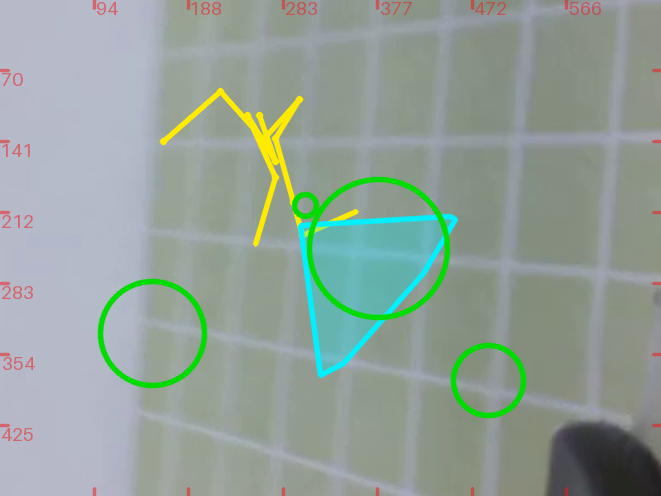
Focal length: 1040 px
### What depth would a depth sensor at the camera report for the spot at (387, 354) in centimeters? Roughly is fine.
Roughly 48 cm.

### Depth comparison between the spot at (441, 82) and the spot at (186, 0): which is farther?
The spot at (186, 0), it's more distant.

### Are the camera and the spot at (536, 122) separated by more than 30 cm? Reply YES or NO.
YES.

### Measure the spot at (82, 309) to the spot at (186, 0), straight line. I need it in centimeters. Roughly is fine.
It's about 19 cm.

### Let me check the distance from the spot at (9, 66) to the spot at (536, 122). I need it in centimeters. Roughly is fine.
Straight line: 27 cm.

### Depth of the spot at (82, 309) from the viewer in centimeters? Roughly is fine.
Estimated at 57 cm.

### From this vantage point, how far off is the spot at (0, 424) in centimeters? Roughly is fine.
Estimated at 54 cm.

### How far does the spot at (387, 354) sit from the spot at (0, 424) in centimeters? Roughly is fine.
roughly 21 cm

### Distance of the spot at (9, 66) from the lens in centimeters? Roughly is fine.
Maybe 53 cm.

